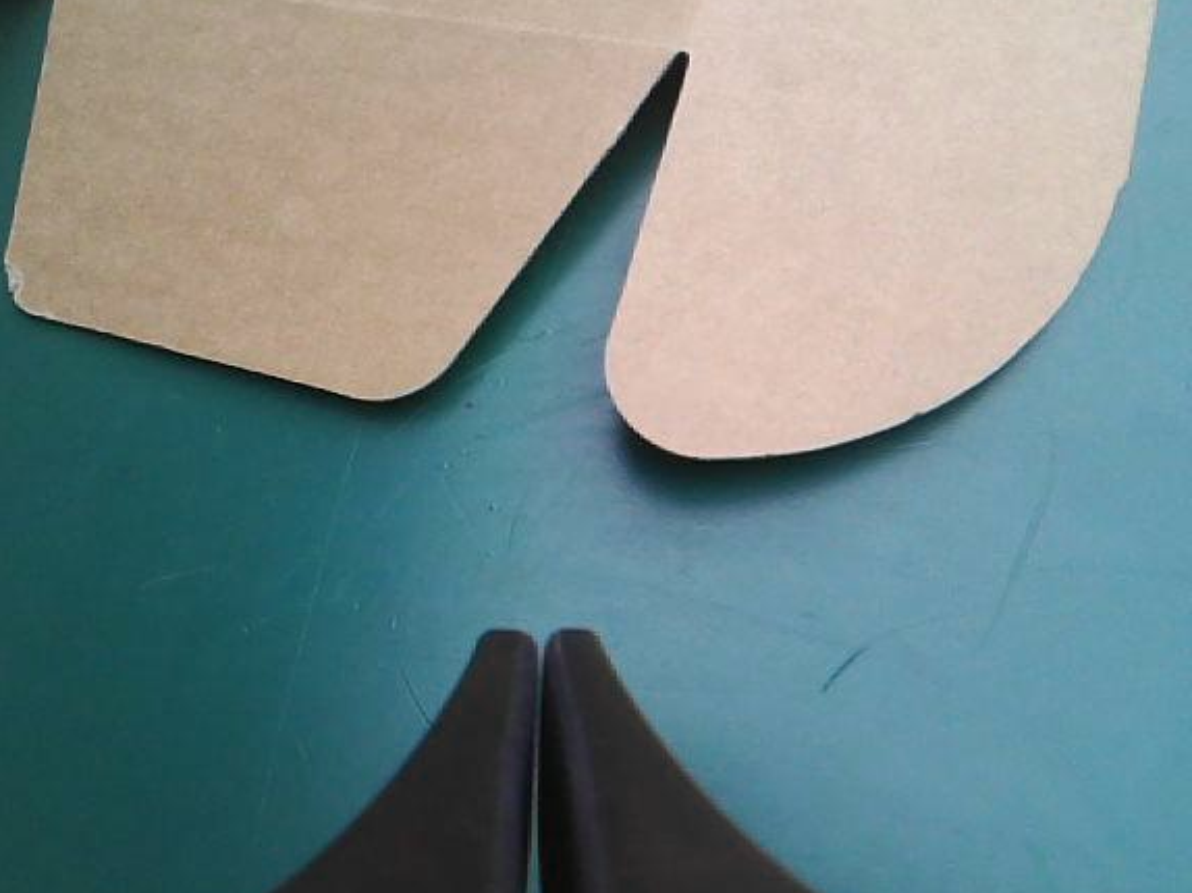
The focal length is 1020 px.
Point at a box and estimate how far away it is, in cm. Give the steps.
Pixel: (860, 214)
Opposite edges: (15, 221), (1105, 221)
Apparent span = 1105 - 15 = 1090 px
True span ~ 24.9 cm
Depth = focal length * true span / apparent span = 1020 * 24.9 / 1090 = 23.3 cm
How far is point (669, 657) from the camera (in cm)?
20.0
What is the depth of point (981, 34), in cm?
22.6
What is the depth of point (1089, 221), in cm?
20.9
